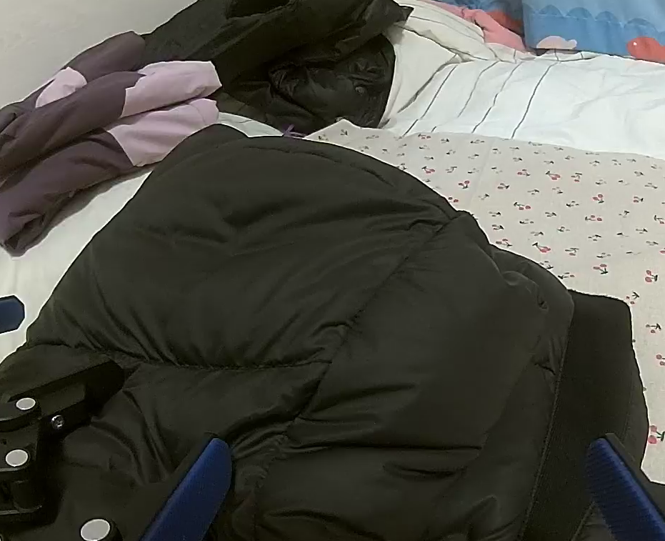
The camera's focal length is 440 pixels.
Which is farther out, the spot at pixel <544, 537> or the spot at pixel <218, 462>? The spot at pixel <544, 537> is the more distant one.
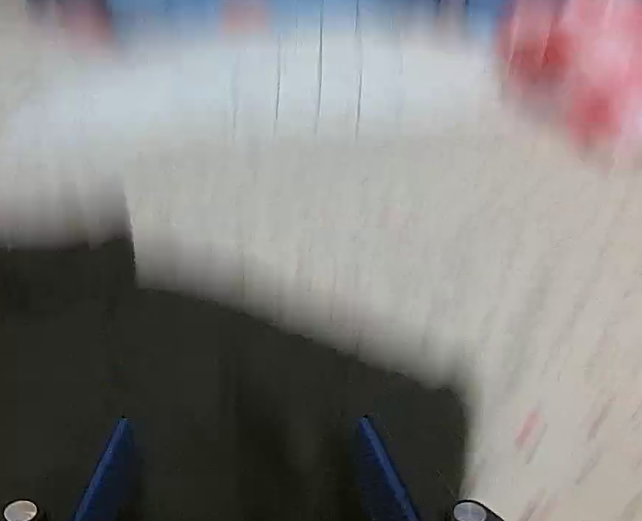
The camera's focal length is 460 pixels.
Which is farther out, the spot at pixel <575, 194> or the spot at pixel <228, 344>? The spot at pixel <575, 194> is the more distant one.
